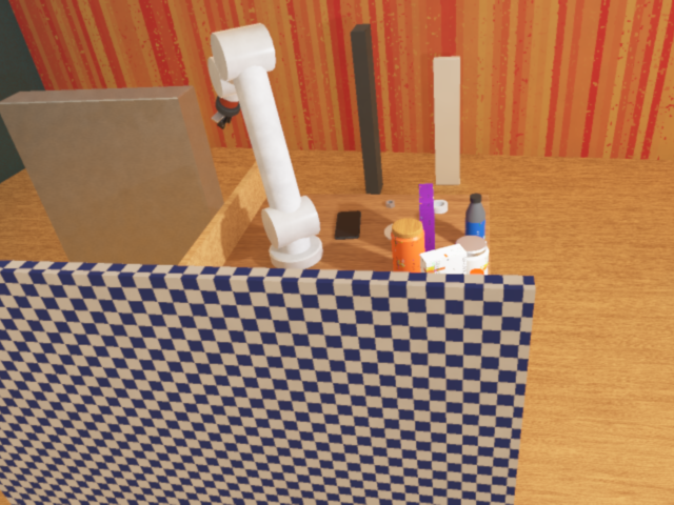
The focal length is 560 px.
The depth at the phone at x=348, y=225 is 5.3 ft.
The depth at the jar at x=407, y=244 is 4.3 ft.
The depth at the spot at x=70, y=100 is 7.1 ft.
The depth at the bottle at x=475, y=217 is 4.6 ft.
The depth at the spot at x=358, y=213 is 5.5 ft.
The depth at the box at x=427, y=215 is 4.5 ft.
Between the spot at x=123, y=133 and the spot at x=210, y=395, the more distant from the lens is the spot at x=123, y=133.
